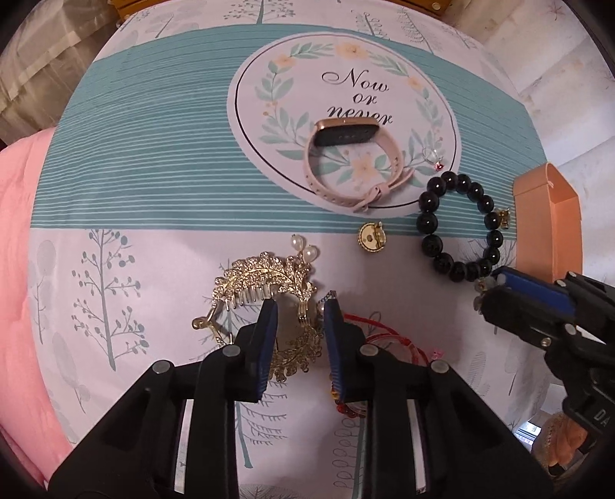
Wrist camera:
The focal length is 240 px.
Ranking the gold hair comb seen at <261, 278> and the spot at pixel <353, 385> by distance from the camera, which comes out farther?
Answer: The gold hair comb seen at <261, 278> lies farther out.
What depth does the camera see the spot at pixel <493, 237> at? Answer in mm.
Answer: It's about 146 mm away.
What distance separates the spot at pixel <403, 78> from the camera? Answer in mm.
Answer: Somewhere near 172 mm.
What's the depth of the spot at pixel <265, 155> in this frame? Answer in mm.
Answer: Close to 147 mm.
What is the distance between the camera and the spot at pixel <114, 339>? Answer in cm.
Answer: The camera is 11.9 cm from the spot at pixel <114, 339>.
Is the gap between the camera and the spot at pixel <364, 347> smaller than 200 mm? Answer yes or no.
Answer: yes
